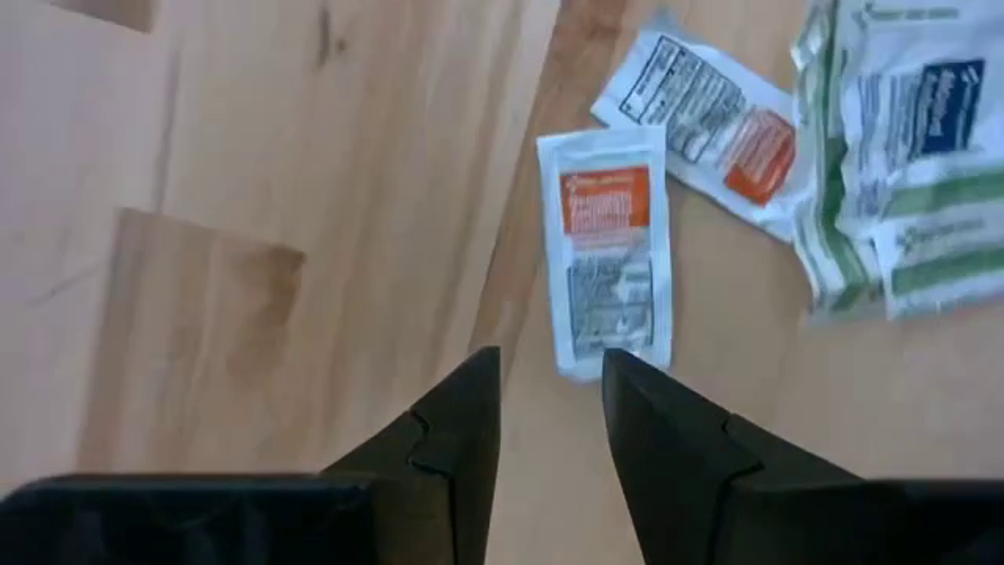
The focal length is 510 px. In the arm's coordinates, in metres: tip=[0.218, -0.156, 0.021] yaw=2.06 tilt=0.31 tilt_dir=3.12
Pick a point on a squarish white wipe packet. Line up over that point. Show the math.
Squarish white wipe packet: pixel (601, 164)
Where the gripper would land: (531, 353)
Gap right in the picture ~ 0.017 m
Gap up in the picture ~ 0.047 m
Picture right, in the arm's axes = (cos(yaw), sin(yaw)) = (cos(2.06), sin(2.06)) = (-0.470, 0.883)
Picture up, in the arm's axes = (-sin(yaw), cos(yaw)) = (-0.883, -0.470)
Move = gap right * picture right + gap up * picture up = 0.017 * (-0.470, 0.883) + 0.047 * (-0.883, -0.470) = (-0.049, -0.007) m
New position = tip + move = (0.218, -0.156) + (-0.049, -0.007) = (0.169, -0.163) m
Length of the move = sqrt((-0.049)**2 + (-0.007)**2) = 0.049 m
Already lined up (within 0.02 m)? 0.049 >= 0.02, so no
